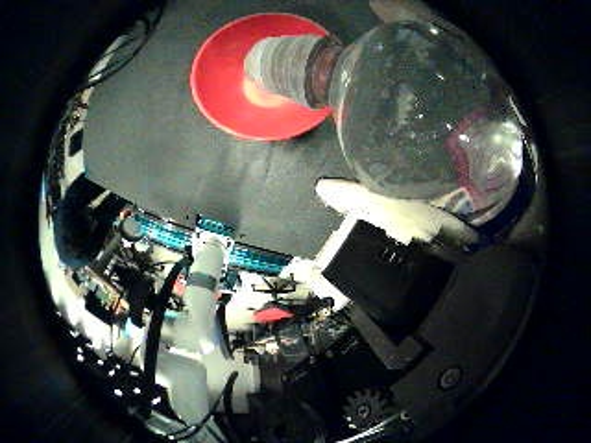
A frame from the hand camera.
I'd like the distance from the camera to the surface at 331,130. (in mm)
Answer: Approximately 208 millimetres
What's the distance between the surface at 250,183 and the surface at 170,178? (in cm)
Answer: Approximately 16.9 centimetres
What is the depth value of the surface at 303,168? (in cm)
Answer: Approximately 24.3 centimetres
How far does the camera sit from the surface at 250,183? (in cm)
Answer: Approximately 25.1 centimetres
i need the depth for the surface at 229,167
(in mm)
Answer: Approximately 229 millimetres
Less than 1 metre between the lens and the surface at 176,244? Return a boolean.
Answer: True
